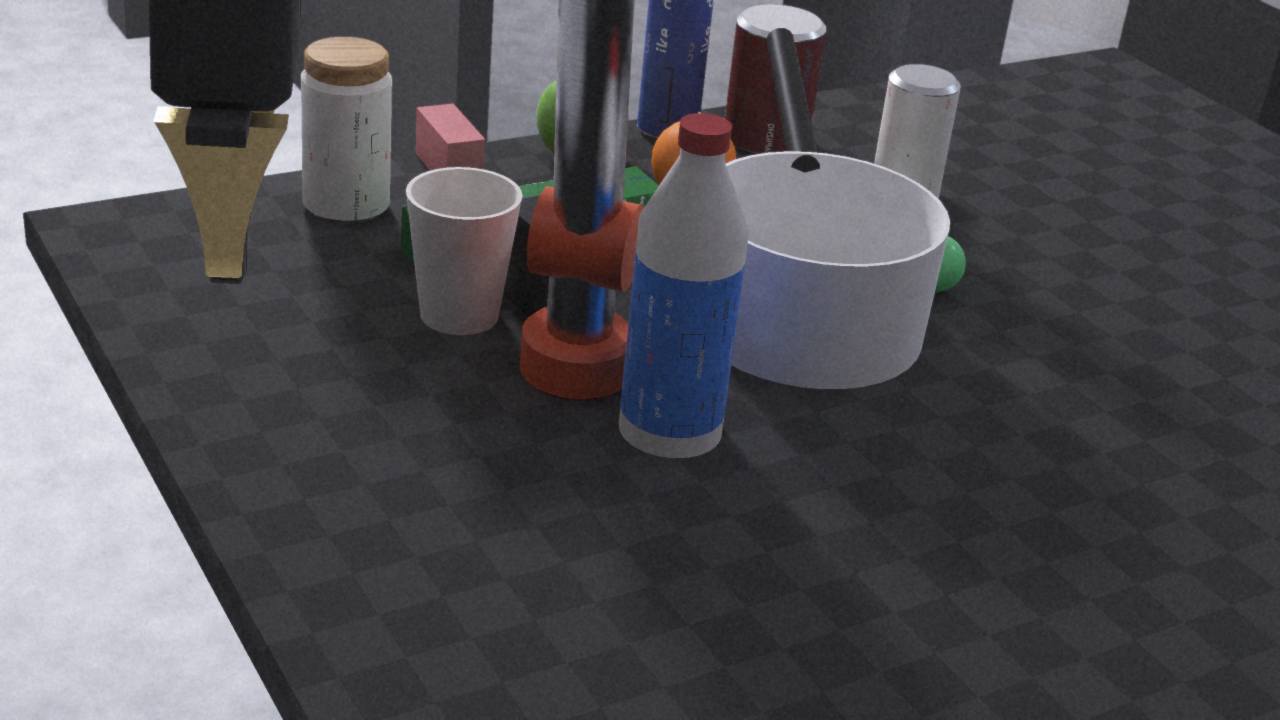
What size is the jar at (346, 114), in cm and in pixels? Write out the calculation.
Actual size ≈ 13.5 cm
Opposite edges: (346, 37), (346, 223)
Size in pixels = 223 − 37 = 186 px
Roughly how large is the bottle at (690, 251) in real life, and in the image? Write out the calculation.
Actual size ≈ 21.5 cm
Opposite edges: (664, 456), (708, 114)
Size in pixels = √((708 − 664)² + (456 − 114)²) = 345 px
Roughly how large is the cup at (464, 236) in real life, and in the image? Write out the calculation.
Actual size ≈ 11.4 cm
Opposite edges: (464, 167), (464, 334)
Size in pixels = 334 − 167 = 167 px
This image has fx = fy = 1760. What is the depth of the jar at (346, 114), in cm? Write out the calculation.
Distance from the camera = focal length × actual size / size in pixels = 1760 × 13.5 / 186 = 127.7 cm
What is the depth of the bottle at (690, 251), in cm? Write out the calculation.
Distance from the camera = focal length × actual size / size in pixels = 1760 × 21.5 / 345 = 109.7 cm
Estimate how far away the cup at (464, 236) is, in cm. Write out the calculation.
Distance from the camera = focal length × actual size / size in pixels = 1760 × 11.4 / 167 = 120.1 cm
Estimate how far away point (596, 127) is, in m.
1.035
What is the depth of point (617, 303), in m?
1.247
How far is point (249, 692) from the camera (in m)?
1.991
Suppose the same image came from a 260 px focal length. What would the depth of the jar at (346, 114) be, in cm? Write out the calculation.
Distance from the camera = focal length × actual size / size in pixels = 260 × 13.5 / 186 = 18.9 cm
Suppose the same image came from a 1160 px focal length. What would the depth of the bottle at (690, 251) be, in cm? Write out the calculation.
Distance from the camera = focal length × actual size / size in pixels = 1160 × 21.5 / 345 = 72.3 cm
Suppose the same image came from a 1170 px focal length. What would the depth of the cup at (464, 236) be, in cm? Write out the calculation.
Distance from the camera = focal length × actual size / size in pixels = 1170 × 11.4 / 167 = 79.9 cm
